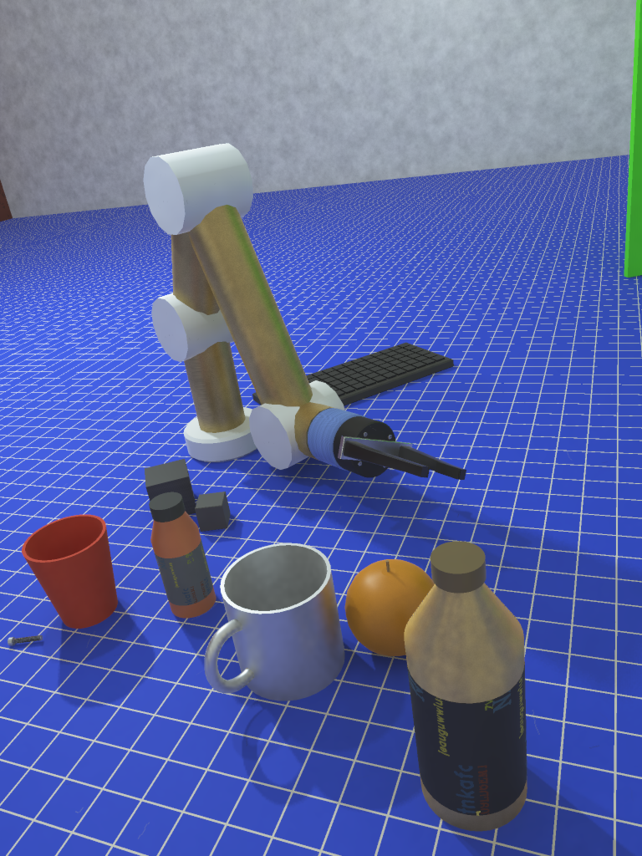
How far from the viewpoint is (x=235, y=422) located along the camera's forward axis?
947 millimetres

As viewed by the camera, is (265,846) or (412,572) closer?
(265,846)

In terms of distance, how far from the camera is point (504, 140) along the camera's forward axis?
3.239 meters

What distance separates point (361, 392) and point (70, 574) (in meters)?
0.547

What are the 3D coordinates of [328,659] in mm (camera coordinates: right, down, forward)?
(6, 182, 551)

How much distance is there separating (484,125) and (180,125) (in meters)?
1.623

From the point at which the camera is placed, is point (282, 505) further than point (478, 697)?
Yes

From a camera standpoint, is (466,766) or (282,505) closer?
(466,766)

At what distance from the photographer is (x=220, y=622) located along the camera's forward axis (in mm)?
646

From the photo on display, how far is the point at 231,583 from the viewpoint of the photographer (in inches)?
22.48

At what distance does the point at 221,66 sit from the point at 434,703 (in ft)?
12.371

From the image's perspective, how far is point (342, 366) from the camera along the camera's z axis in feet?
3.791

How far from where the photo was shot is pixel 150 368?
134.3 centimetres

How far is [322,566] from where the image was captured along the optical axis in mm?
573

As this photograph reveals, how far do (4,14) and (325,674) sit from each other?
14.644 feet

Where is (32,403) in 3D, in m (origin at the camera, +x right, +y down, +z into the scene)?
(-0.520, -0.044, 1.257)

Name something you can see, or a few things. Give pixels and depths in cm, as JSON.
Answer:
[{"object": "bottle", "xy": [180, 557], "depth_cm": 62.9}, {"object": "cube", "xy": [212, 511], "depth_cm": 77.9}]

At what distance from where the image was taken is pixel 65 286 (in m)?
2.192
